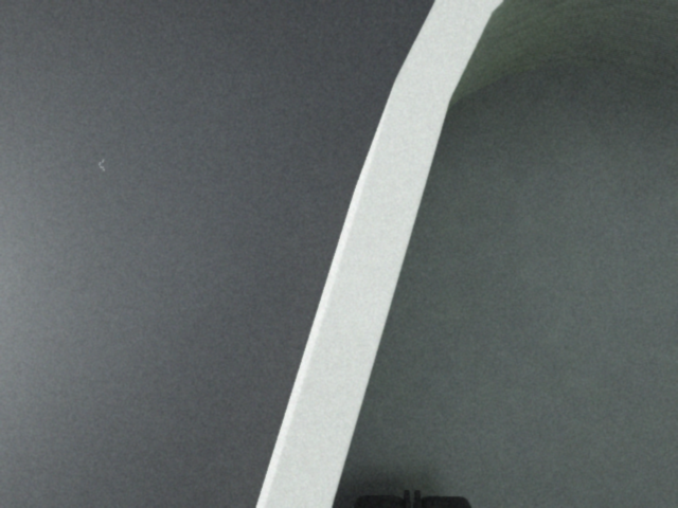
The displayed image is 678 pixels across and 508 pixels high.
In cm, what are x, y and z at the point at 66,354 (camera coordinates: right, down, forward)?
(-4.2, 1.5, 9.7)

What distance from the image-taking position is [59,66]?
0.105 metres

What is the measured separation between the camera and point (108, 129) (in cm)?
10.4

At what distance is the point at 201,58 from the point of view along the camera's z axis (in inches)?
4.20

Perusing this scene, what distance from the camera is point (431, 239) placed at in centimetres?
10.1

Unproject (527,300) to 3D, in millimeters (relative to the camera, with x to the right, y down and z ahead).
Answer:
(30, 7, 101)

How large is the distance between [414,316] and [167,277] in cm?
3.9

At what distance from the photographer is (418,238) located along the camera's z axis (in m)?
0.101

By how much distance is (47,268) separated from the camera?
0.099m

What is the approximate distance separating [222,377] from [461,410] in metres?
0.037

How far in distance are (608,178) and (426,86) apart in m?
0.055

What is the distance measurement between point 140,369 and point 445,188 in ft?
0.183

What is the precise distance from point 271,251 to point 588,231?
0.051 meters

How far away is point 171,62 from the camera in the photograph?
0.106 m

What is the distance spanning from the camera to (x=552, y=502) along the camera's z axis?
0.315 ft

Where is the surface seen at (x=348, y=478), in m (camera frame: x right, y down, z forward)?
(0.001, 0.033, 0.094)

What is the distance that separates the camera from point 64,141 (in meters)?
0.103

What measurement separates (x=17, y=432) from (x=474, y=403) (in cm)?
6.9
